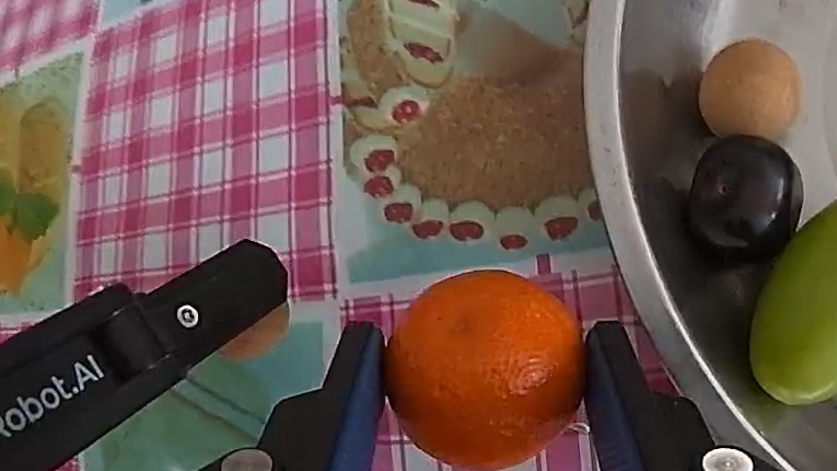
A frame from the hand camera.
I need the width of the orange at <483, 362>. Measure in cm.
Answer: Somewhere near 3.5 cm.
